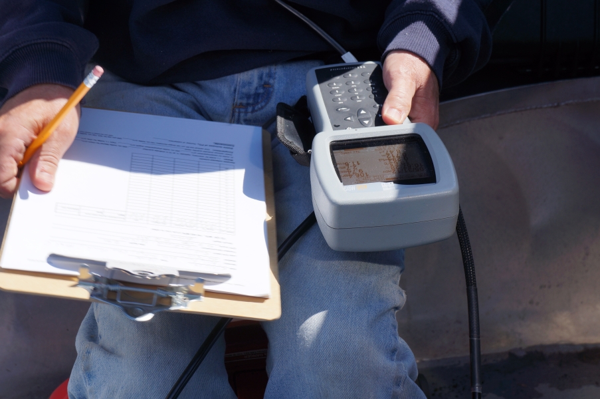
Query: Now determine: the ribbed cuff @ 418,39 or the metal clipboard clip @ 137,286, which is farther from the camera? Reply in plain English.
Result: the ribbed cuff
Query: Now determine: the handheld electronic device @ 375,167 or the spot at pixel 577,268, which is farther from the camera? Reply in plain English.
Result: the spot at pixel 577,268
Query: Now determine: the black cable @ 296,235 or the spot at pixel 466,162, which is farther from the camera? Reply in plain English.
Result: the spot at pixel 466,162
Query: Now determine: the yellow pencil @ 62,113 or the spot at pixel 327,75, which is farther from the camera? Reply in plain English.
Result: the spot at pixel 327,75
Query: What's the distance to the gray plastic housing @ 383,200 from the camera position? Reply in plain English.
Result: 57.5cm from the camera.
